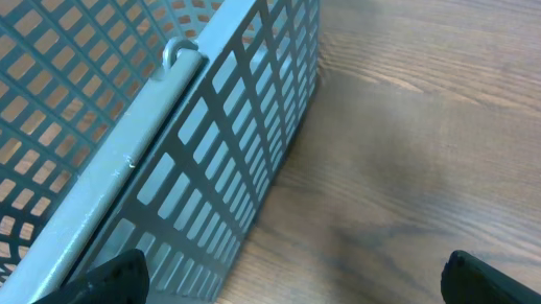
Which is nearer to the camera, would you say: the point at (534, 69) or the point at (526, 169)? point at (526, 169)
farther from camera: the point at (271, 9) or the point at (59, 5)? point at (59, 5)
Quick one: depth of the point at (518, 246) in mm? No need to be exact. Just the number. 328
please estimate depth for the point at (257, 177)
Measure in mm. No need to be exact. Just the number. 327
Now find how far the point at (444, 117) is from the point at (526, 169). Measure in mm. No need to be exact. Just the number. 109
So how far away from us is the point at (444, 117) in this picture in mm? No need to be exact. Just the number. 417
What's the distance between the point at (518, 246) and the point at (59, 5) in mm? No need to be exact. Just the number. 530
